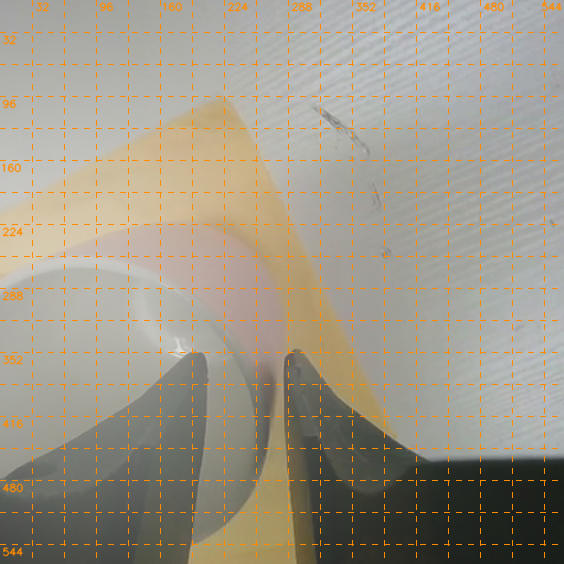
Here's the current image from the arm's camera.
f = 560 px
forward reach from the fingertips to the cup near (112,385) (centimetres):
2.0
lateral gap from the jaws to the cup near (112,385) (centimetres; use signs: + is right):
-4.8
